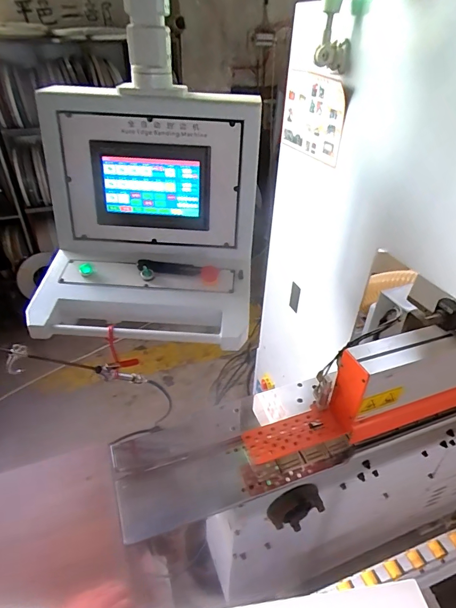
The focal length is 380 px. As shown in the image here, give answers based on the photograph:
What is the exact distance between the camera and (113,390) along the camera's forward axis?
223.2 cm

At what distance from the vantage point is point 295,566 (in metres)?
1.103

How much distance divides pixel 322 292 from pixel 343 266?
145 mm

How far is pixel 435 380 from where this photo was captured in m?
0.837

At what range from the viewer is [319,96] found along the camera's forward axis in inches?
37.15

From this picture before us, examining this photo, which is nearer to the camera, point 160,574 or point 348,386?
point 348,386

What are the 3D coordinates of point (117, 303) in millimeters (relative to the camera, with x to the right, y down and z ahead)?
(-256, -1, 881)

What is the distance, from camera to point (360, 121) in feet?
3.097

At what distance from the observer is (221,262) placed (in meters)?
0.982

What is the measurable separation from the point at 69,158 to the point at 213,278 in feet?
1.452

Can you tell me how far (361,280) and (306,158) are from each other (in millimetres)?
558

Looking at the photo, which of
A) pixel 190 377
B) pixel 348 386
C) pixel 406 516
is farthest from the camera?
pixel 190 377

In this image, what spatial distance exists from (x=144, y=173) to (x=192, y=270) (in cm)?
25.3

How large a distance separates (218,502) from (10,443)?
1889 millimetres

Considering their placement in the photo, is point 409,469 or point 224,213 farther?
point 409,469

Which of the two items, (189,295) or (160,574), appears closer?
(189,295)

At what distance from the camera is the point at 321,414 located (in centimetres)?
86.6

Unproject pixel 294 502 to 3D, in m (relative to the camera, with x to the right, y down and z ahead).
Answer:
(0.151, 0.448, 0.859)

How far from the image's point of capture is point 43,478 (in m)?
0.817

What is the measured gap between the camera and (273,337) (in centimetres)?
169.8

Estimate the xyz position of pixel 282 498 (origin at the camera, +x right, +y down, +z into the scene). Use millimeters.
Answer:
(122, 436, 854)

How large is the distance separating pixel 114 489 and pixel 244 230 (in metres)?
0.647

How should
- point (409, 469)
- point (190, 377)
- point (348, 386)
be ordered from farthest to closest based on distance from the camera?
point (190, 377)
point (409, 469)
point (348, 386)
